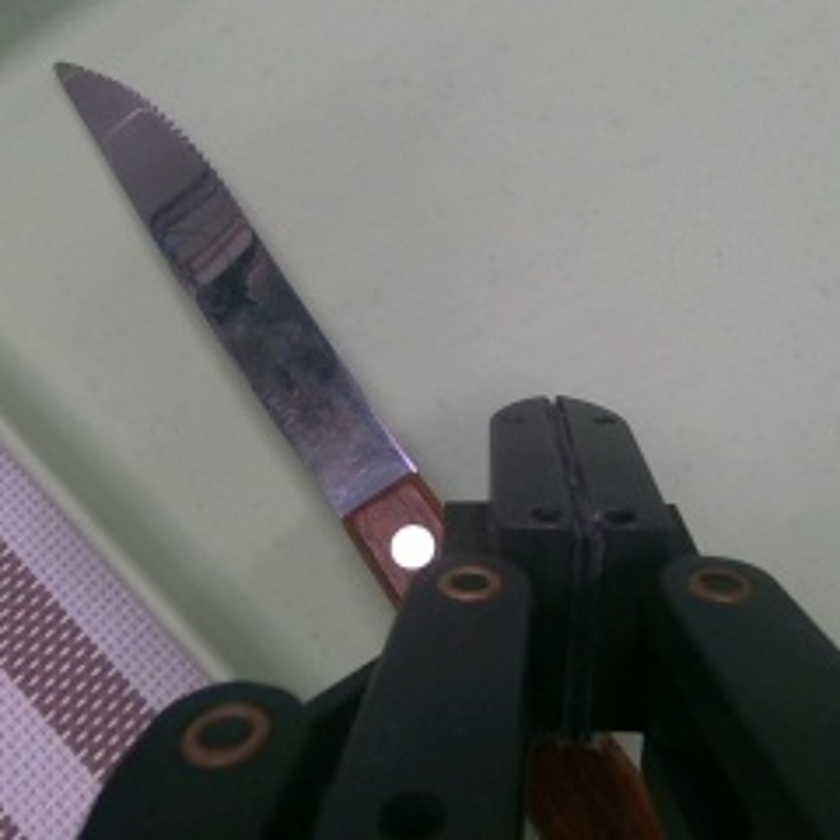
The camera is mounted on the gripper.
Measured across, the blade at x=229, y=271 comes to 1.4 cm.
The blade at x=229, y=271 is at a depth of 12.9 cm.
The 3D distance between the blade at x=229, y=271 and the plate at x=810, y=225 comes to 10.1 cm.
